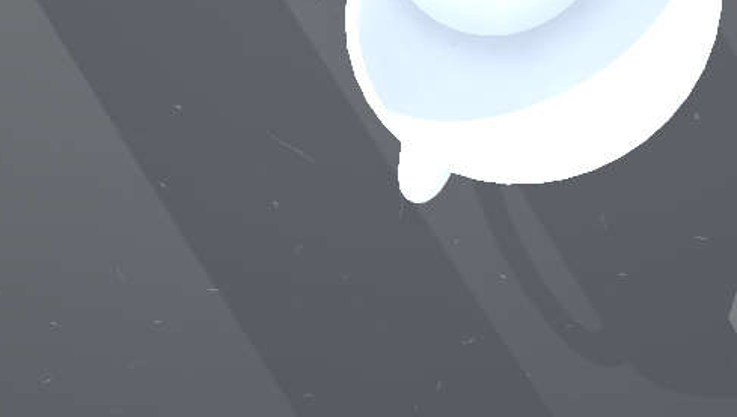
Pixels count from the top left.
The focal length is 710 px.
What's the camera's distance to the surface at (490, 109) in inches?
Answer:
9.0 in
Find how much deeper the surface at (365, 288) is than the surface at (472, 30) in this image. Use inches.
Answer:
3.4 in
The surface at (157, 62) is how far from the camera in inches?
Answer:
12.1 in
The surface at (439, 97) is how far from the camera in inches?
Answer:
8.8 in
Check whether the surface at (386, 199) lies at a greater depth than the surface at (431, 383). True or false?
Answer:
false
How far from the surface at (386, 199) is the surface at (157, 62) in inches?
Answer:
4.7 in
